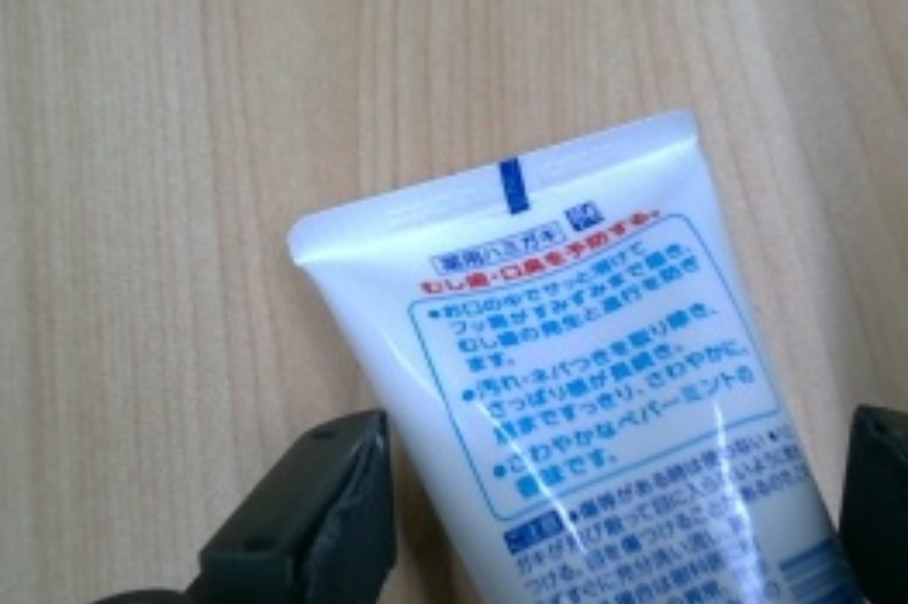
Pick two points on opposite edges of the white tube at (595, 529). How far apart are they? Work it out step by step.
Actual size ~ 4.4 cm
Endpoints: (473, 576), (802, 450)
Apparent size = sqrt((802 - 473)**2 + (576 - 450)**2) = 352 px
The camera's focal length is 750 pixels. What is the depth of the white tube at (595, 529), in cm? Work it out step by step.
Depth = focal length * actual size / apparent size = 750 * 4.4 / 352 = 9.4 cm
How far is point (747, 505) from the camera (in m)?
0.089
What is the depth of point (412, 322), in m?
0.098
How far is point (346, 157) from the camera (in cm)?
11.4
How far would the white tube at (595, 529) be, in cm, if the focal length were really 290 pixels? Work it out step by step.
Depth = focal length * actual size / apparent size = 290 * 4.4 / 352 = 3.6 cm
